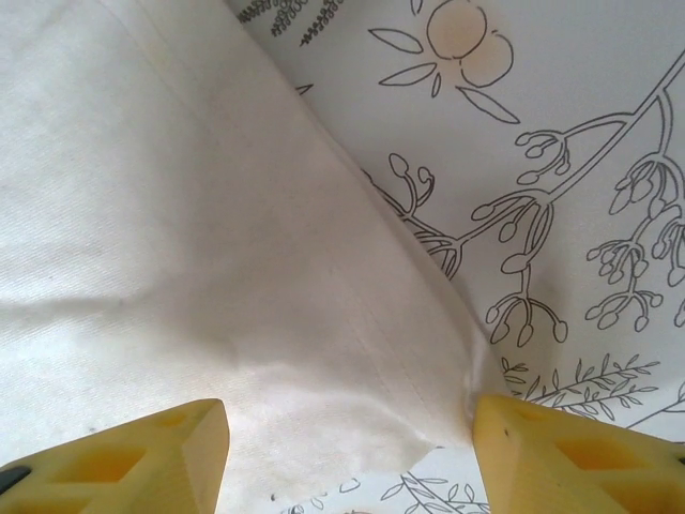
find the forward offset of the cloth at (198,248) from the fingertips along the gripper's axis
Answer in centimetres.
The cloth at (198,248) is 2.0 centimetres ahead.
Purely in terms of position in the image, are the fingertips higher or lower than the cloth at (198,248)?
In the image, the fingertips appear lower than the cloth at (198,248).
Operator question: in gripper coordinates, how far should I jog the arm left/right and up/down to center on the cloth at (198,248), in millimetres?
The alignment correction needed for the cloth at (198,248) in the gripper frame is 35 millimetres to the left and 32 millimetres up.
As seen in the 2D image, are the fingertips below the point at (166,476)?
No.
